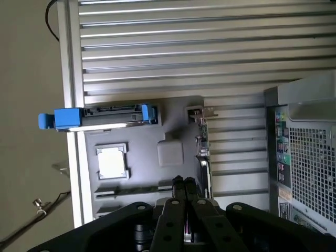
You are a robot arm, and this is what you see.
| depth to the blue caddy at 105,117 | 218 millimetres |
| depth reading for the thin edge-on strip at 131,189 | 369 millimetres |
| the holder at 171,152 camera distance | 229 millimetres |
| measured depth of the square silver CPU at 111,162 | 355 millimetres |
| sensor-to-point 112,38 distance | 369 millimetres |
